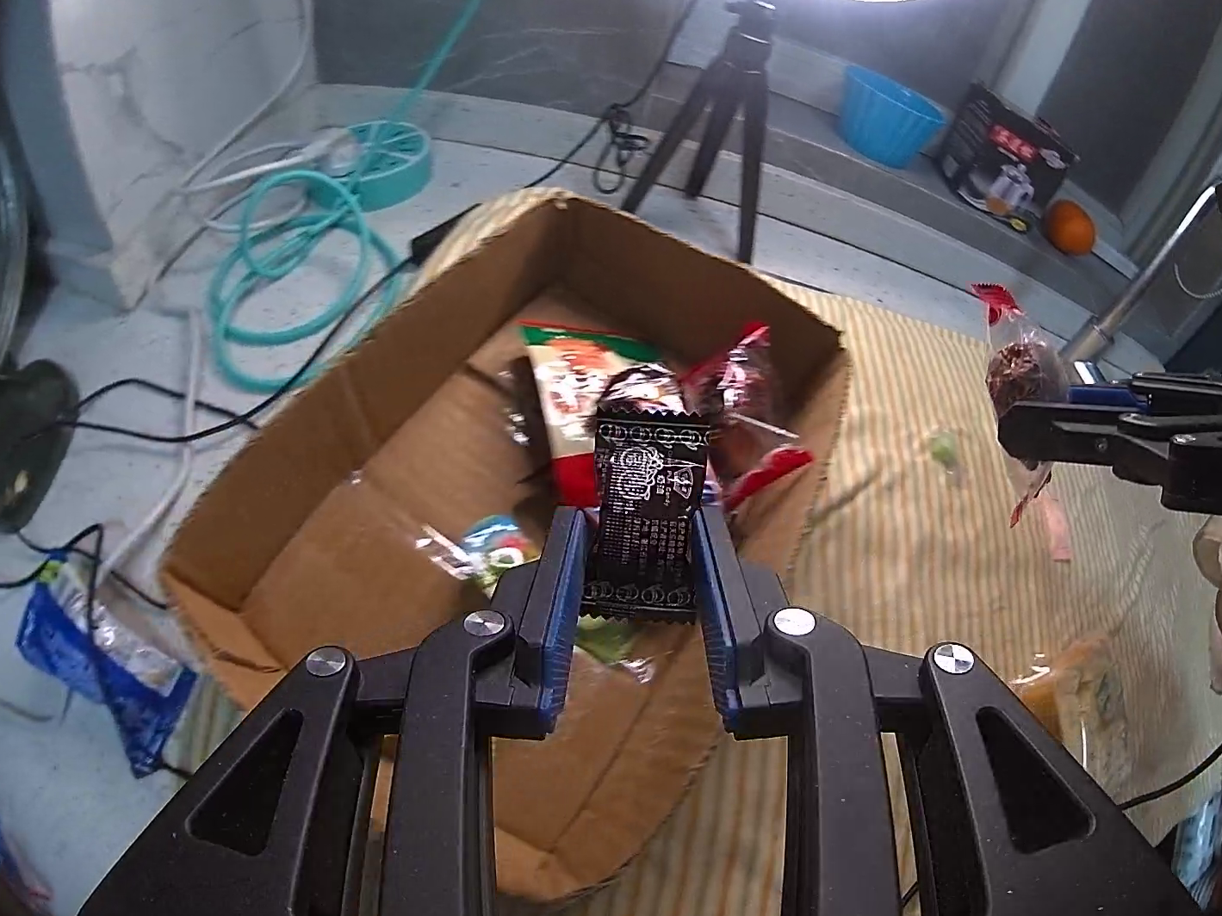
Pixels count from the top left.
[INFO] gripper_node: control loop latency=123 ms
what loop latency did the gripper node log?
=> 123 ms
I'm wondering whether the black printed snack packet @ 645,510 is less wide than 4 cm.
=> Yep
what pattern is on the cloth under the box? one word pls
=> Striped
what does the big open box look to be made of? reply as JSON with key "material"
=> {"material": "cardboard"}
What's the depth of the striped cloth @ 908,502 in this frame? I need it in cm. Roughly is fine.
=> 27
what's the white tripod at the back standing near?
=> The tripod is black; it's near a blue basket.
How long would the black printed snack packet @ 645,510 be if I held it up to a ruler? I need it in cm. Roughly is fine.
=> 5
